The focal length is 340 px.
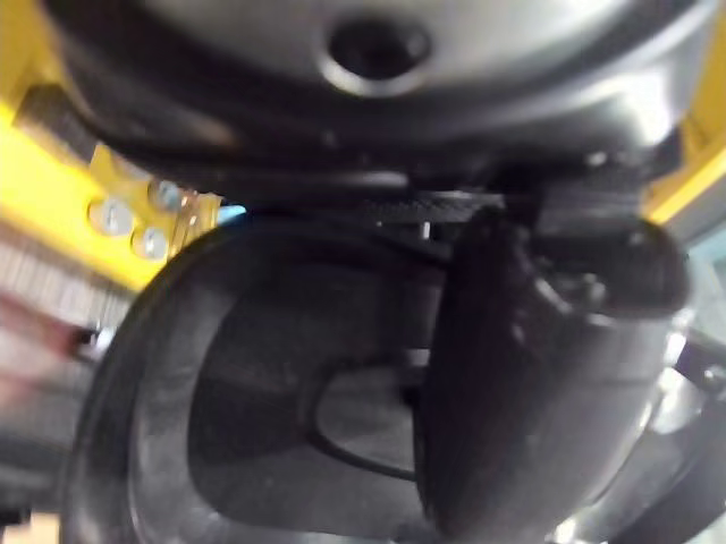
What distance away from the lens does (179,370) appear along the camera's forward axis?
0.087 meters

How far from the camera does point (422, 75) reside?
0.154 ft

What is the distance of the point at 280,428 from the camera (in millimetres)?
96

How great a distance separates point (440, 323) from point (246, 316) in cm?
5.2

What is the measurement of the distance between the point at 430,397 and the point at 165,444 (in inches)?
2.83

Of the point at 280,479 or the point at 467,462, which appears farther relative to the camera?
the point at 280,479

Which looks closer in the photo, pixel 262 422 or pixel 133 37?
pixel 133 37

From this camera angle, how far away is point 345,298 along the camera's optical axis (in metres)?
0.090

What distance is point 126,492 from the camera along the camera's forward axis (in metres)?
0.082

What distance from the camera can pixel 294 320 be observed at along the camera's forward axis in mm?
91

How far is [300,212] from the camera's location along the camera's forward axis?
75mm

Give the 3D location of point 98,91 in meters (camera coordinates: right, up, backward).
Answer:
(-0.039, 0.027, -0.046)

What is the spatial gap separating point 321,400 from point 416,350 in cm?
3.0

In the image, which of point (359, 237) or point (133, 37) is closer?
point (133, 37)

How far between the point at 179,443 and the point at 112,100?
8.5cm

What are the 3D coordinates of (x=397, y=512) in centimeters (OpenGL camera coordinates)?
(0.6, -7.2, -10.9)

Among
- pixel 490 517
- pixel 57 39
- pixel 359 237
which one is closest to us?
pixel 57 39

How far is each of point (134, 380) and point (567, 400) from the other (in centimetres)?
8.9

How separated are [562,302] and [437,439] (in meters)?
0.040

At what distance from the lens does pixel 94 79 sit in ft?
0.146

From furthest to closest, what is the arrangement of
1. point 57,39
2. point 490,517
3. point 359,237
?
point 359,237 > point 490,517 > point 57,39

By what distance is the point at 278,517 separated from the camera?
10.4 cm

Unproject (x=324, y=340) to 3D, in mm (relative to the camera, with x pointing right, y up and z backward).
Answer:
(-15, -14, -92)
